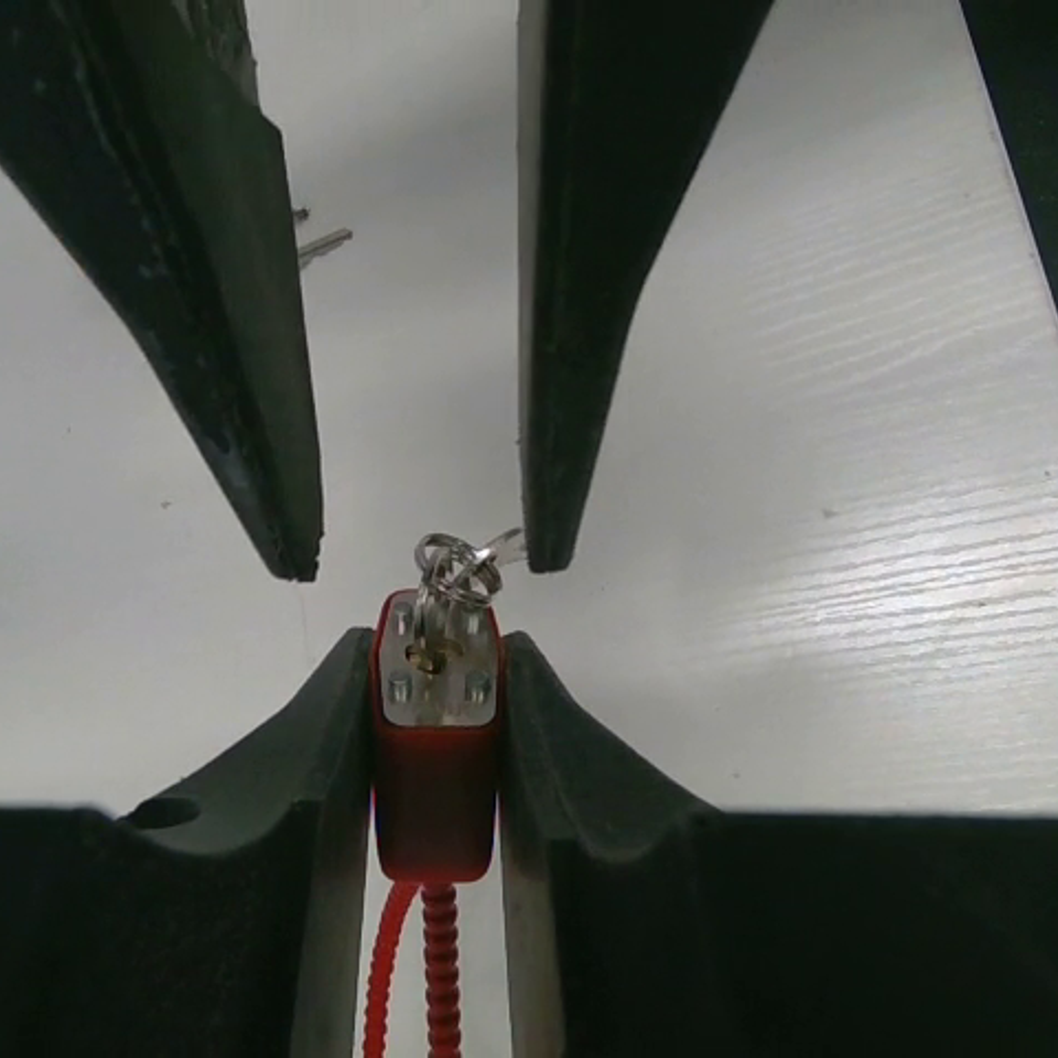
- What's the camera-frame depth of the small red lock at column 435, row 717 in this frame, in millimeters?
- approx. 113 millimeters
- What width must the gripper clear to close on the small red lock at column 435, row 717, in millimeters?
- approx. 16 millimeters
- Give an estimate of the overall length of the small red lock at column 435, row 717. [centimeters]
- approx. 3.4 centimeters
